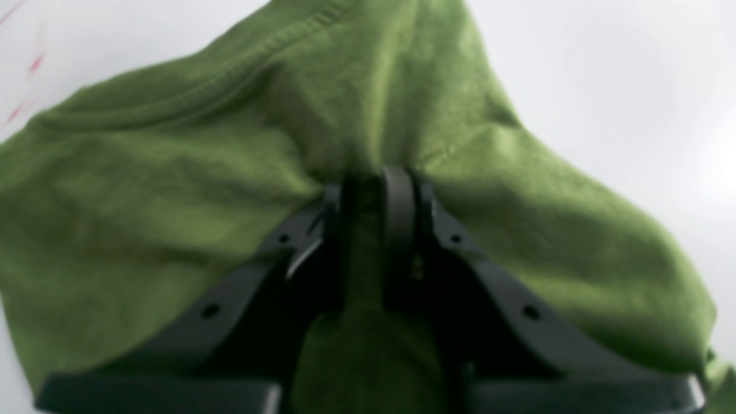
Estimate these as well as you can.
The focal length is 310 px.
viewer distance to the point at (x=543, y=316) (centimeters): 6.1
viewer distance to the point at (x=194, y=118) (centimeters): 12.6
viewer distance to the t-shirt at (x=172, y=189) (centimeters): 11.9
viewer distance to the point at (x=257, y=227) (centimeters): 11.3
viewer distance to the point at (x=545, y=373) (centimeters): 5.1
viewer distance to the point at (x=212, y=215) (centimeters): 11.6
